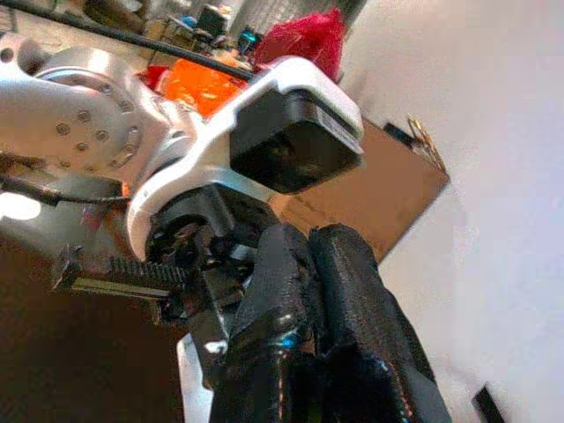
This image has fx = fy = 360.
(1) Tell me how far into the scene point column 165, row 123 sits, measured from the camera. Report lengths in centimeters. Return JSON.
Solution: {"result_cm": 17.0}
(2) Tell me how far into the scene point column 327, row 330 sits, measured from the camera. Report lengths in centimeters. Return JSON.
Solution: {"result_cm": 6.3}
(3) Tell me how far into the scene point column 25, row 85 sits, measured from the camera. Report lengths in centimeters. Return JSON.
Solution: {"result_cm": 13.7}
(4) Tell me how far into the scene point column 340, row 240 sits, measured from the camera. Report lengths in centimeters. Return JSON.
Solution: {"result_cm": 8.2}
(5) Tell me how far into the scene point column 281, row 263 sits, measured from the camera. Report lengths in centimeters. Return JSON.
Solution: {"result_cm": 7.0}
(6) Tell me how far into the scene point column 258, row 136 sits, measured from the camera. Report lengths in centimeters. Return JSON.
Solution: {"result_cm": 12.8}
